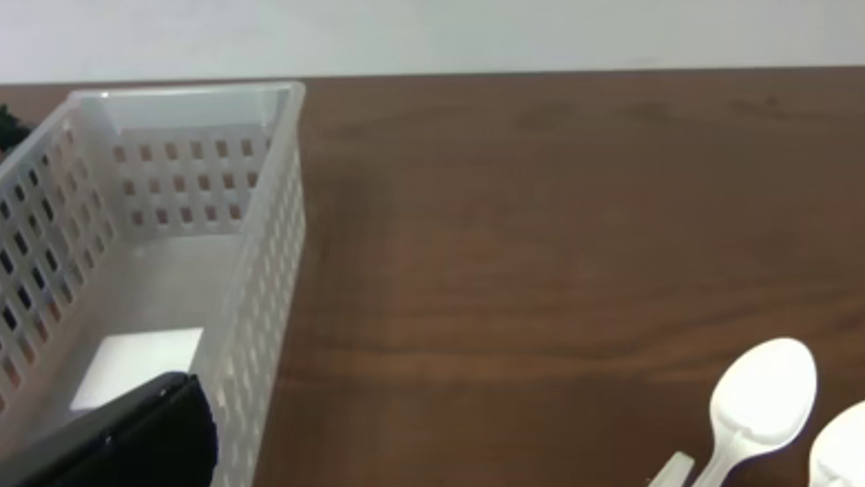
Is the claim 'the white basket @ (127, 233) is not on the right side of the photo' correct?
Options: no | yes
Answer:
yes
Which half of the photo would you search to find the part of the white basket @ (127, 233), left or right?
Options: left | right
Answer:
left
